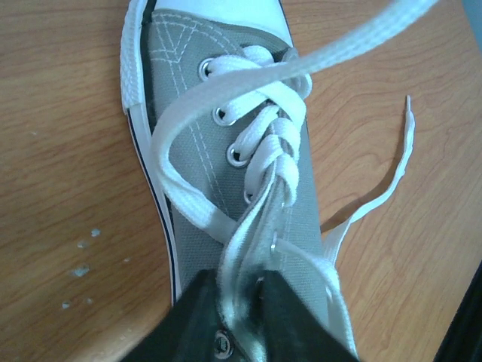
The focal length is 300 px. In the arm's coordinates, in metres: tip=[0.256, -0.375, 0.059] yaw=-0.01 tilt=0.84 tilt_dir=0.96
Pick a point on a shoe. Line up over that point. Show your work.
Shoe: pixel (216, 81)
Spot straight below the gripper: (240, 288)
Error right in the image ≈ -0.015 m
Error up in the image ≈ 0.066 m
Image right, in the arm's axes = (cos(yaw), sin(yaw)) = (cos(-0.01), sin(-0.01)) = (1.000, -0.010)
Image up, in the arm's axes = (-sin(yaw), cos(yaw)) = (0.010, 1.000)
Move = error right × image right + error up × image up = -0.015 × (1.000, -0.010) + 0.066 × (0.010, 1.000) = (-0.014, 0.066) m
New position = tip + move = (0.256, -0.375) + (-0.014, 0.066) = (0.242, -0.309) m
Distance to move = √((-0.014)² + 0.066²) = 0.067 m
Lined up already (within 0.02 m)? 0.067 ≥ 0.02, so no
